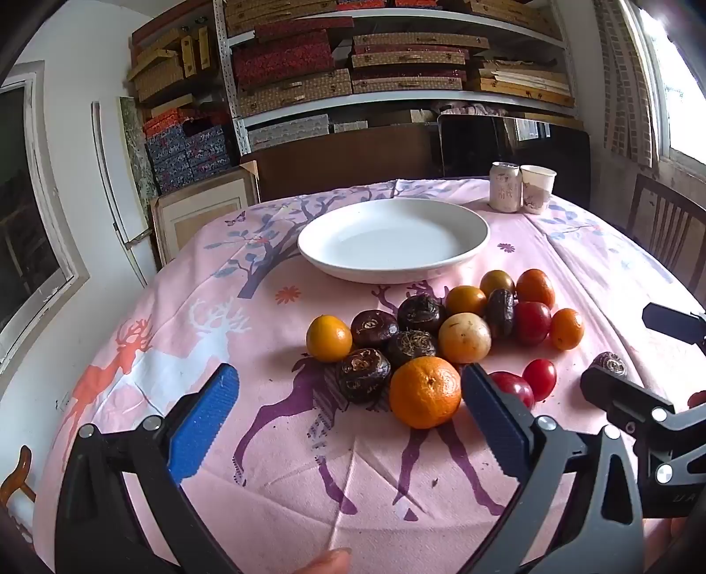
(1) By how much does the camera's distance to the spot at pixel (434, 142) exceed its distance to the spot at pixel (225, 452)? Report lengths in cm. Answer in a sentence.
Solution: Measured from the camera, the spot at pixel (434, 142) sits behind the spot at pixel (225, 452) by 92.3 centimetres.
(2) What's the z-distance of the spot at pixel (245, 307) from the camera? Report lengths in cm. Answer in a sentence.
Solution: The z-distance from the camera to the spot at pixel (245, 307) is 30.9 centimetres.
(3) camera to the spot at pixel (460, 252) distance pls
Report lengths in cm. Answer in a sentence.
Solution: The depth of the spot at pixel (460, 252) is 32.2 centimetres.
(4) what is distance of the spot at pixel (451, 368) to the camera
Report lengths in cm. Answer in a sentence.
Solution: Looking through the camera, the spot at pixel (451, 368) is about 15.9 centimetres away.
(5) How far into the scene is the spot at pixel (434, 368), counting from the camera? Report lengths in cm. Answer in a sentence.
Solution: The distance between the camera and the spot at pixel (434, 368) comes out to 15.4 centimetres.
(6) what's the real distance the spot at pixel (434, 368) to the spot at pixel (132, 224)
Report lengths in cm. Answer in a sentence.
Solution: As the crow flies, the spot at pixel (434, 368) to the spot at pixel (132, 224) is 155.7 centimetres.
(7) So how far is the spot at pixel (245, 307) from the spot at pixel (451, 368)? Report lengths in cm. Reply in plain English.
Solution: Straight-line distance, the spot at pixel (245, 307) to the spot at pixel (451, 368): 24.3 centimetres.
